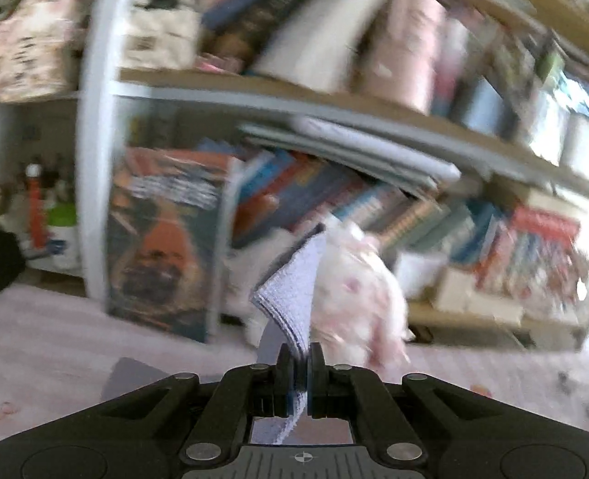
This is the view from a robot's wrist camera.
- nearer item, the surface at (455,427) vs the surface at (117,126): the surface at (455,427)
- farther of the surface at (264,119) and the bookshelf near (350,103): the surface at (264,119)
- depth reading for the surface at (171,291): 403 millimetres
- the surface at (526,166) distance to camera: 462 millimetres
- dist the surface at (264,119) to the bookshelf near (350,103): 129 millimetres
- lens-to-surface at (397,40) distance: 358 millimetres
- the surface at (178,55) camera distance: 375 millimetres
